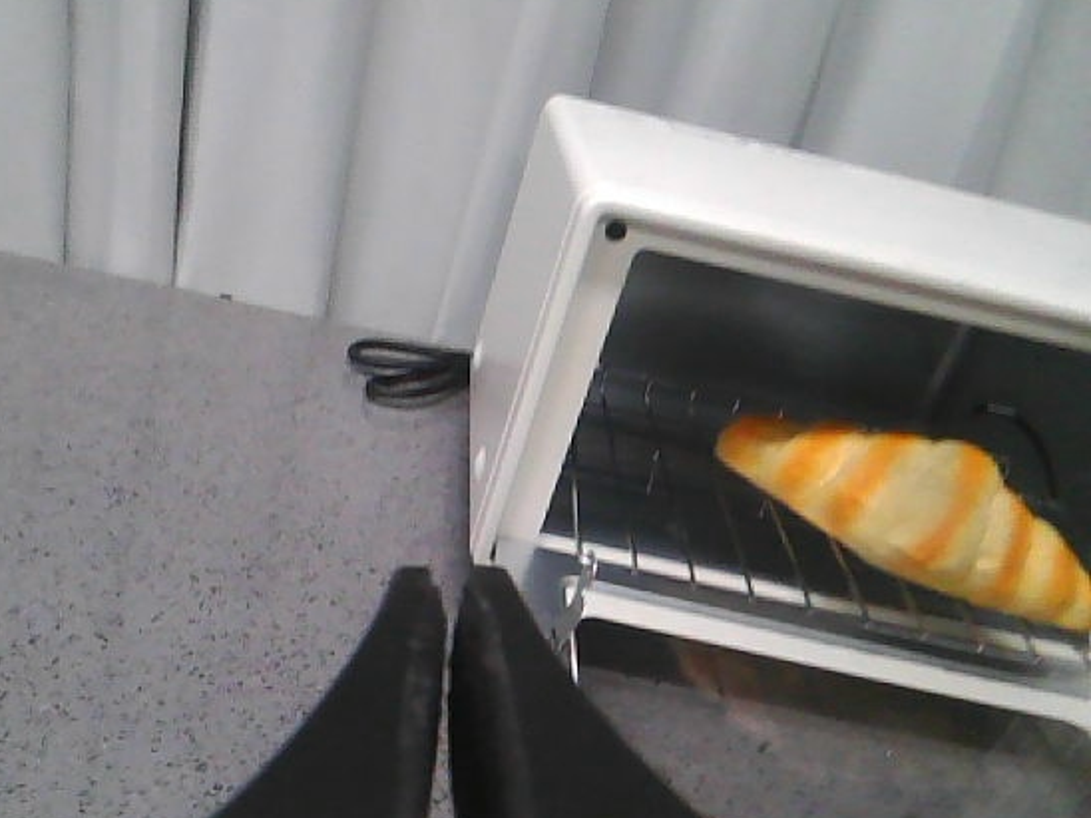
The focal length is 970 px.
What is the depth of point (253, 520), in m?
0.459
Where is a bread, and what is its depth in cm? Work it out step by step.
Pixel: (924, 508)
Edges: (890, 573), (939, 440)
Apparent size = sqrt((939 - 890)^2 + (573 - 440)^2) = 142 px
True size: about 5.9 cm
Depth = focal length * true size / apparent size = 970 * 5.9 / 142 = 40.3 cm
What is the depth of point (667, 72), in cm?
64.2
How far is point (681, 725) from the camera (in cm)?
39.6
